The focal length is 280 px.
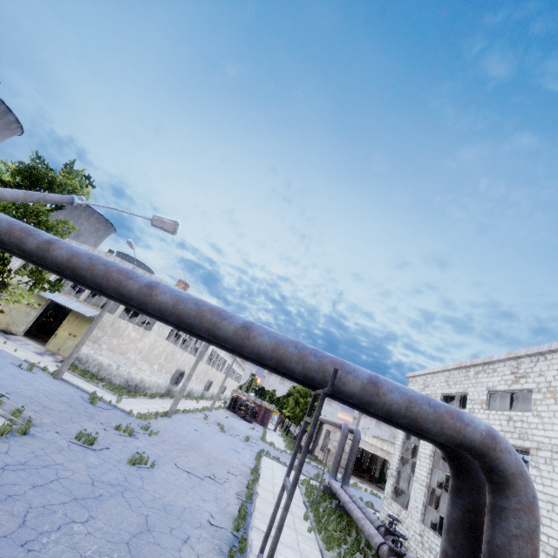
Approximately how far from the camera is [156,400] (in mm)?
27906

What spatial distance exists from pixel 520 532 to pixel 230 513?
10.5m

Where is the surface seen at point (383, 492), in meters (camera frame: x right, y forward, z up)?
(14.06, 37.66, -28.77)

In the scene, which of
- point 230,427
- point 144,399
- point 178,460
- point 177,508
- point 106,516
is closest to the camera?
point 106,516

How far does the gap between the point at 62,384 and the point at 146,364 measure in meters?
7.53

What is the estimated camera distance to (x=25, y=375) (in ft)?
54.0

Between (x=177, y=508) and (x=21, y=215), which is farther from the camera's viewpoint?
(x=21, y=215)

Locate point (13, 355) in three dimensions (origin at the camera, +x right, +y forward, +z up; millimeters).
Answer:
(-18749, 19703, -5388)

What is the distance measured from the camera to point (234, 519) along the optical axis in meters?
10.0

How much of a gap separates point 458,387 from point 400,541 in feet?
33.9

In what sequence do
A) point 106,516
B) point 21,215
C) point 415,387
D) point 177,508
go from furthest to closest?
point 415,387
point 21,215
point 177,508
point 106,516

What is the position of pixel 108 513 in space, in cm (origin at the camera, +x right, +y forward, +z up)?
(-470, 770, -646)

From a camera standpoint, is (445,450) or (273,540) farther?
(445,450)

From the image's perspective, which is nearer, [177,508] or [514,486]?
[514,486]

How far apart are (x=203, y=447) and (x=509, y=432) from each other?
1730cm

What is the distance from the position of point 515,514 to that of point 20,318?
3495 cm

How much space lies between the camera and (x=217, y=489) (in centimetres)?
1281

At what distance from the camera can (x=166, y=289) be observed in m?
4.94

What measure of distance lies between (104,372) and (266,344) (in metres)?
26.4

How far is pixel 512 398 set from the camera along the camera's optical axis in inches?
766

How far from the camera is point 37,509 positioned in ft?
21.8

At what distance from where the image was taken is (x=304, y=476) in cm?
2467

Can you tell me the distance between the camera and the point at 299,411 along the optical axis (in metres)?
39.4
